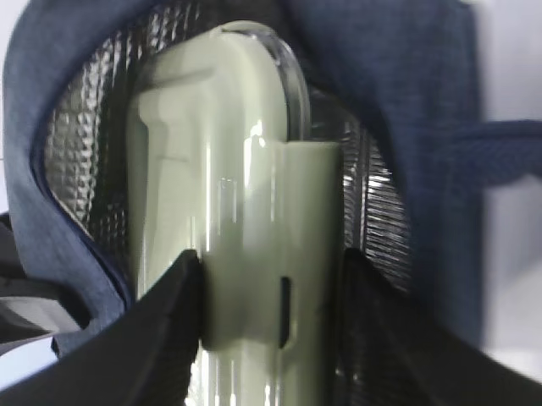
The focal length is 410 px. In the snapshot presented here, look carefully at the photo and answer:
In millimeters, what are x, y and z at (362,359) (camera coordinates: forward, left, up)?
(88, -19, -36)

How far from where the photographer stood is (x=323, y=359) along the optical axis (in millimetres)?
98

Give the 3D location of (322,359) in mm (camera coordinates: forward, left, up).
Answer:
(98, -12, -40)

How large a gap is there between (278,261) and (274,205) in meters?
0.013

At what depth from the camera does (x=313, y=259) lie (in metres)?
0.095

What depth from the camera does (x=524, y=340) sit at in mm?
247

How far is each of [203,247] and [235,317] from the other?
0.061ft

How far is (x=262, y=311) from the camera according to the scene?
0.096 metres

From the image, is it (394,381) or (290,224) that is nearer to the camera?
(394,381)

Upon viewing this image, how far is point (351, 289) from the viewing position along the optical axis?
0.315ft

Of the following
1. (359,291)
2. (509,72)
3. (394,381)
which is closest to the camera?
(394,381)

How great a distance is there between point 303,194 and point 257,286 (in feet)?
0.078

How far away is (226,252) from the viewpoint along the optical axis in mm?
99

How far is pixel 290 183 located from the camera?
0.092 metres

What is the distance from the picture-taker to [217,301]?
0.334ft

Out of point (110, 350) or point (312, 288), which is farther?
point (312, 288)

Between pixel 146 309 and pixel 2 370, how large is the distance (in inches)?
28.49
